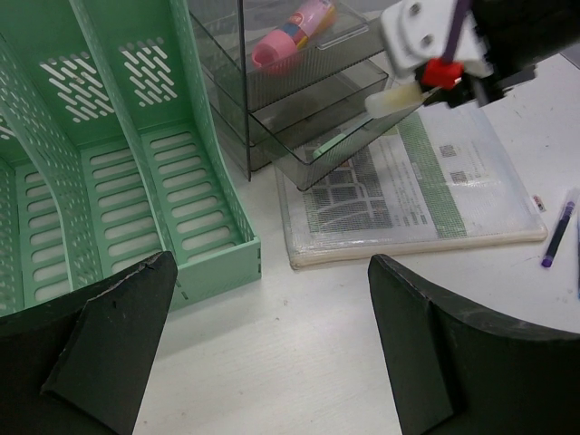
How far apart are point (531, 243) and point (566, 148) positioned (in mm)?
197

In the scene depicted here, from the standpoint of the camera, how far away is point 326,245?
16.59 inches

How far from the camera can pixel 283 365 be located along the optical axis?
13.84 inches

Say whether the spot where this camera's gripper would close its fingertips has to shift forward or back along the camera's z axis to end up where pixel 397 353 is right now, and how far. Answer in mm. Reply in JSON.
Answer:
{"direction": "back", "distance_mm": 37}

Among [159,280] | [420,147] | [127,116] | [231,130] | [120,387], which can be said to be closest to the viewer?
[120,387]

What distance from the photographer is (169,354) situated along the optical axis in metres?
0.352

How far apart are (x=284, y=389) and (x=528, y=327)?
0.306 metres

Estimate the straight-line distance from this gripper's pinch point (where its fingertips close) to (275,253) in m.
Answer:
0.265

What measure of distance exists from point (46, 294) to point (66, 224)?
10.0cm

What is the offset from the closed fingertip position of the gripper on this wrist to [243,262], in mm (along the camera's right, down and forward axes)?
(-33, 23, 193)

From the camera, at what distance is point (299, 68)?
37.4cm

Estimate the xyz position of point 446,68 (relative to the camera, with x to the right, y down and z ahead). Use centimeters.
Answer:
(9.6, -9.0, 20.7)

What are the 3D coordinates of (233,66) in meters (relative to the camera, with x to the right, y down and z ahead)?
(-0.048, -0.147, 0.338)

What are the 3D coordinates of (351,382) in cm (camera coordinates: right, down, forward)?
(6.6, 15.8, 34.6)

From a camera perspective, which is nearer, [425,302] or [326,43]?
[425,302]

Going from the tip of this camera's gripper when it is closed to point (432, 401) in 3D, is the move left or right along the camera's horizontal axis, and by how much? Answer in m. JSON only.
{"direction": "right", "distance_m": 0.042}

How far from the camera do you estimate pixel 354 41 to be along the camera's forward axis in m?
0.388

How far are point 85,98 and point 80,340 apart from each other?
16.10 inches

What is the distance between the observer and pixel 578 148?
525mm

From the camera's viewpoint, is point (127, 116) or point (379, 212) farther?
point (379, 212)

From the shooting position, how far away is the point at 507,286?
1.331ft

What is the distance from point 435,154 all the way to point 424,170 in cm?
3.7

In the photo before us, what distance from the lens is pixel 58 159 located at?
0.371 metres

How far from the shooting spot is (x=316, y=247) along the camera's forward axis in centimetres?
41.9

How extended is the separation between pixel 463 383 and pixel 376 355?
0.312 meters

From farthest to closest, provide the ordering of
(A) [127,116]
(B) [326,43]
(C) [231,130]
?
(C) [231,130], (A) [127,116], (B) [326,43]

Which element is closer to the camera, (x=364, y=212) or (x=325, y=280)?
(x=325, y=280)
